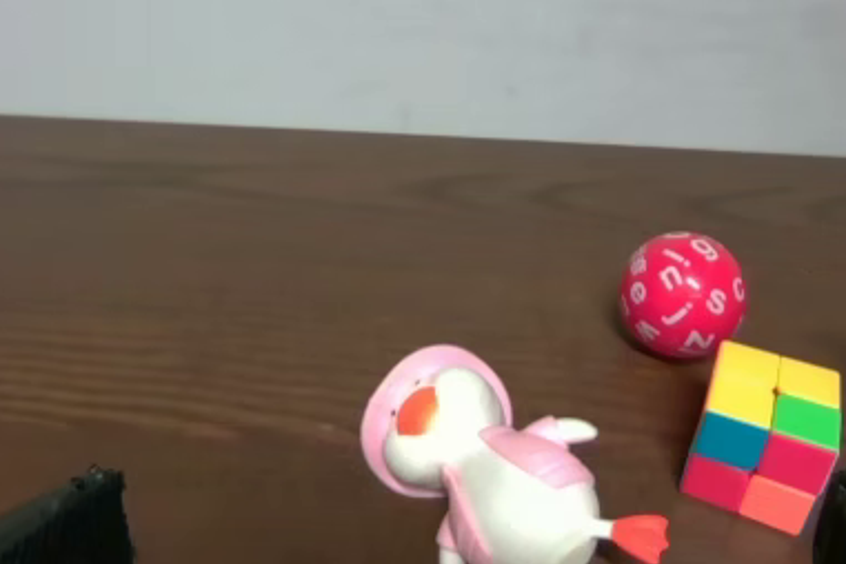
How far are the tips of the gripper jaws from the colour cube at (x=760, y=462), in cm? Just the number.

22.1

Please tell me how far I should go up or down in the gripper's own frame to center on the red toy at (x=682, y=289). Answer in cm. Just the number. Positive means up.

-9.4

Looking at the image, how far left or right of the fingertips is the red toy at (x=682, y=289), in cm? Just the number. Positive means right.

+10.5

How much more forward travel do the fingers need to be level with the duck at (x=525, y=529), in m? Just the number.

0.105

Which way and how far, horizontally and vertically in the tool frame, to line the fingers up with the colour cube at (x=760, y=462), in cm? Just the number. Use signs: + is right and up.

+11.5, -12.2

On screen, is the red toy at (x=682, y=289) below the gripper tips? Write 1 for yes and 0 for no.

0

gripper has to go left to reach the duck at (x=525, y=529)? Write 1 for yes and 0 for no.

0

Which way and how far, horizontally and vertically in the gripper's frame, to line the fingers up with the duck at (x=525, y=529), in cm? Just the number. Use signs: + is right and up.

+2.1, -11.6

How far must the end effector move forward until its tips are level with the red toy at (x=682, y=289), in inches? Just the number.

9.1

